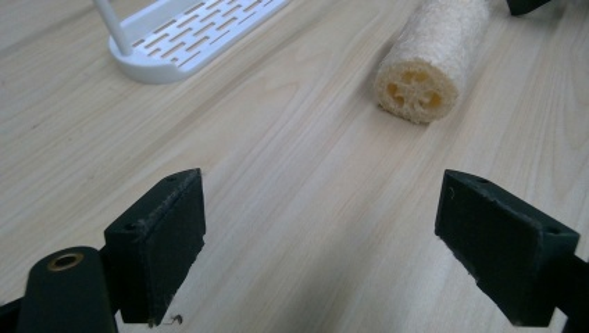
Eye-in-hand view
Operator: how much farther is the spot at pixel x=418, y=254 compared to the spot at pixel x=181, y=264
[meters]
Robot: 0.068 m
Operator: I'm trying to figure out if the spot at pixel x=110, y=129 or the loofah roll @ x=424, y=63 is closer to the camera. Which?
Robot: The loofah roll @ x=424, y=63
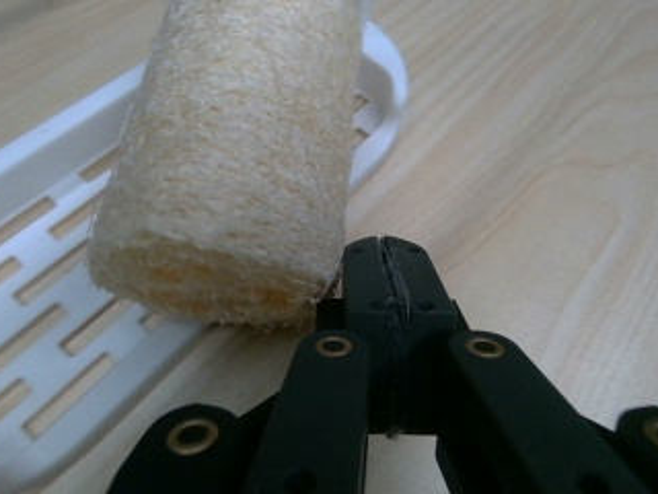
Operator: I'm trying to figure out if the pale tan loofah roll @ x=235, y=155 or the spot at pixel x=545, y=103 is closer to the camera. Which?
Robot: The pale tan loofah roll @ x=235, y=155
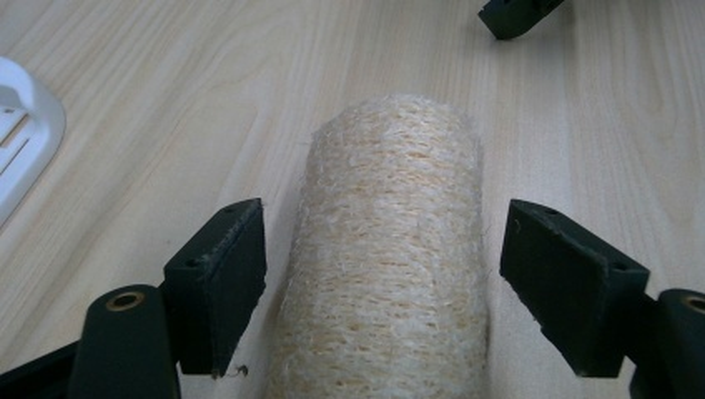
Operator: I'm trying to figure out if the spot at pixel x=82, y=157 or the loofah roll @ x=391, y=250 is closer to the camera. Which?
Robot: The loofah roll @ x=391, y=250
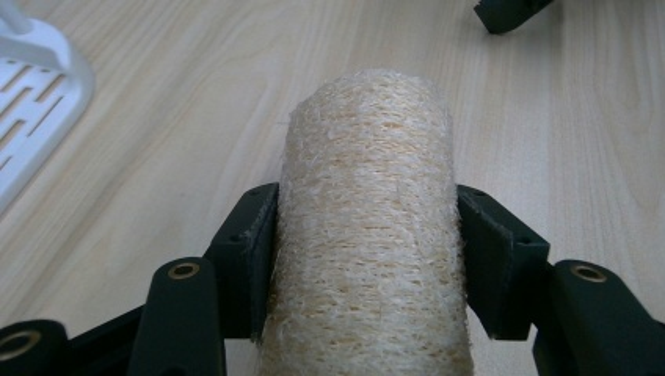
Operator: I'm trying to figure out if the loofah roll @ x=369, y=195 or the spot at pixel x=529, y=152 is closer to the camera. Which?
Robot: The loofah roll @ x=369, y=195
